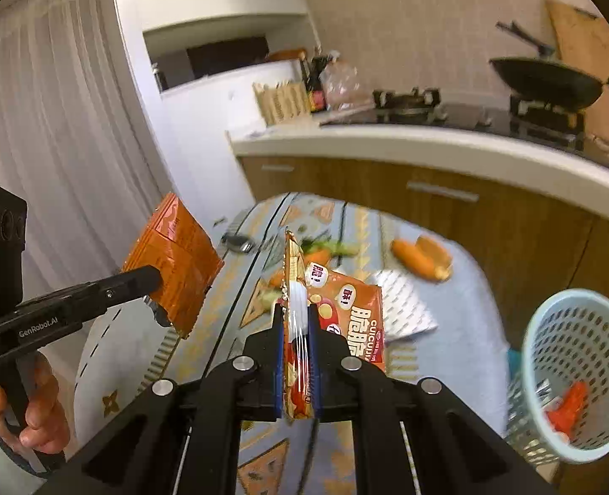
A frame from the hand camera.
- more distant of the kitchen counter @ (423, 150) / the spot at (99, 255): The spot at (99, 255)
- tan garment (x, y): No tan garment visible
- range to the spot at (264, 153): 72.9 centimetres
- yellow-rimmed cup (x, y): Not visible
